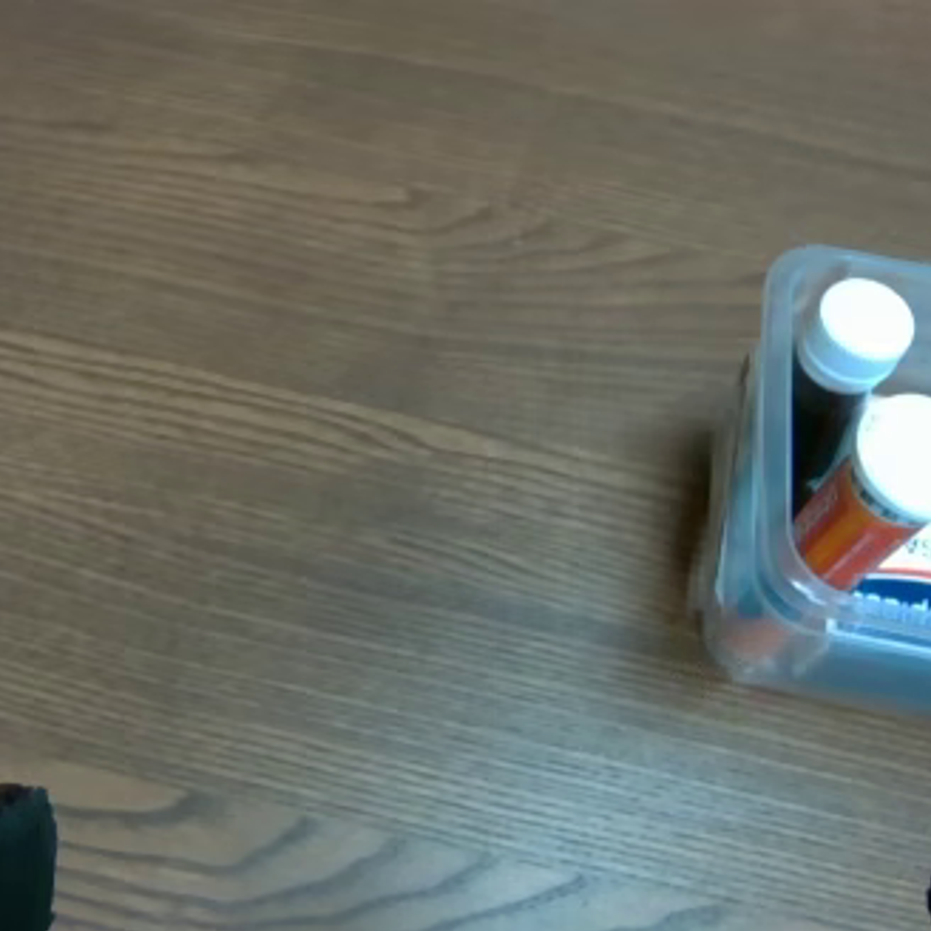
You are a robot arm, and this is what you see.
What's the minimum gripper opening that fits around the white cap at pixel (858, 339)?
Just about 2.7 centimetres.

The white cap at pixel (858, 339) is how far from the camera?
27.3 centimetres.

